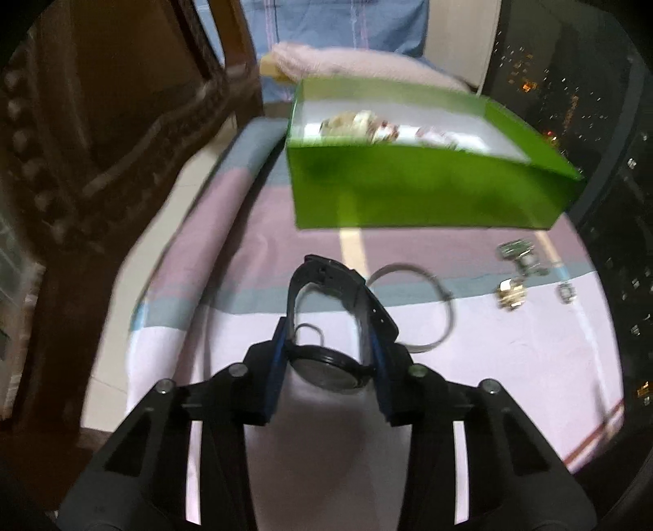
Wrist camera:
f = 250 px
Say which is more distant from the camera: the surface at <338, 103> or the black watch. the surface at <338, 103>
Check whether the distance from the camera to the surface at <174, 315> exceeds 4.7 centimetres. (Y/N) Y
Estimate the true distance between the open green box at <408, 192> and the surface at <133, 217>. 16.5 centimetres
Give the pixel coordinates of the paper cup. not in the image
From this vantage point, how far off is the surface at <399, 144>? 13.1 centimetres
